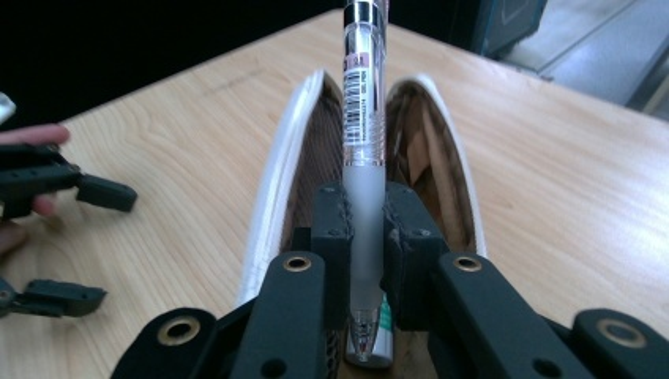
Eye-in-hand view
Relative to the camera, the pen at pixel [363, 119] sits at a depth of 89 mm.
Relative to the camera, the point at [570, 318] sits at a depth of 201 mm.
Relative to the camera, the point at [267, 63] sits at a depth of 441 mm.
Relative to the camera, the point at [237, 71] sits at a depth of 432 mm.
Relative to the camera, the point at [43, 324] sits at a depth of 223 mm.
Relative to the camera, the point at [592, 130] sits at a depth of 311 mm.
The camera is separated from the point at [636, 62] by 1566 mm.
The estimated depth of the point at [117, 340] from the camera is 212 mm.
